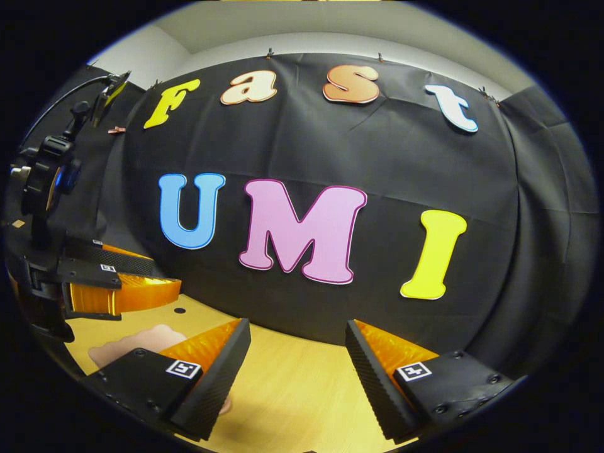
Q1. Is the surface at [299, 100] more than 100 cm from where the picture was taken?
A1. no

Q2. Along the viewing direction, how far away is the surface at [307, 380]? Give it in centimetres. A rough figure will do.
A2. about 43 cm

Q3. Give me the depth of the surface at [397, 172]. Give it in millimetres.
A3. about 518 mm

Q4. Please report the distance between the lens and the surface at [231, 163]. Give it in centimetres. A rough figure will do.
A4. about 64 cm

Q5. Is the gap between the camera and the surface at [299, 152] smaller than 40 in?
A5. yes

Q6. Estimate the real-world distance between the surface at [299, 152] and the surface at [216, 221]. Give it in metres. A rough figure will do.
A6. about 0.38 m

